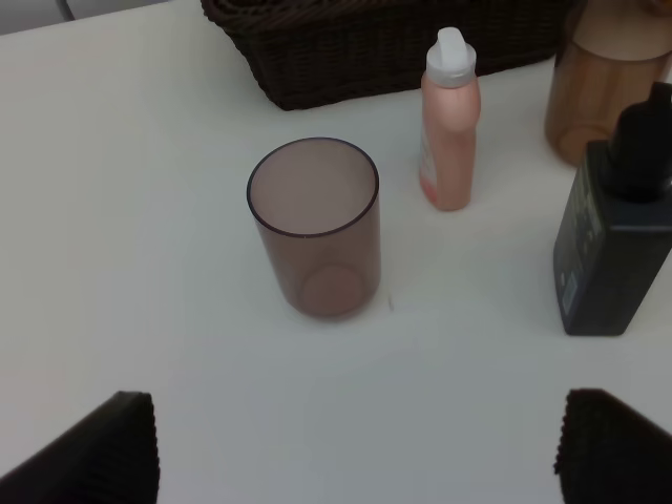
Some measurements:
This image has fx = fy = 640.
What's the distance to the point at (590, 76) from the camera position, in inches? Approximately 16 in.
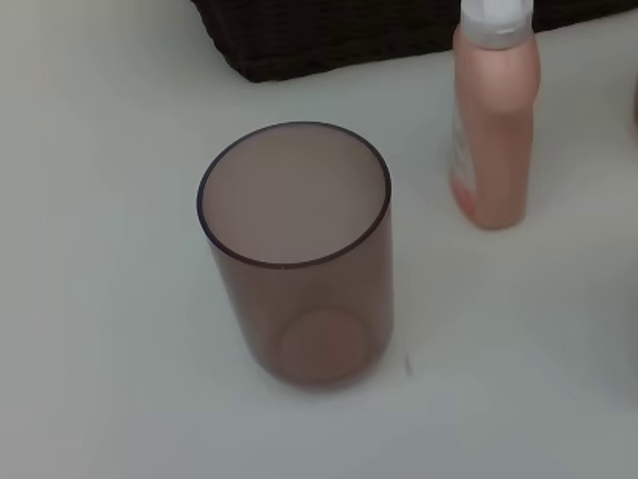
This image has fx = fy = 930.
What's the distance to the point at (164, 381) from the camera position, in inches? Approximately 16 in.
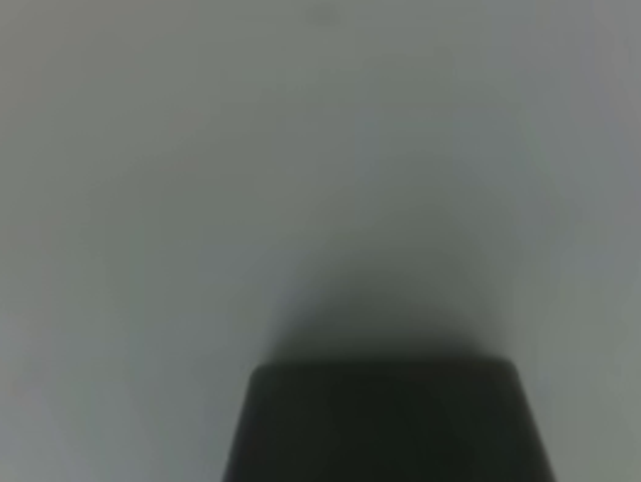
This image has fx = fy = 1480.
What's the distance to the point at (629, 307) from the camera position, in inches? Approximately 7 in.
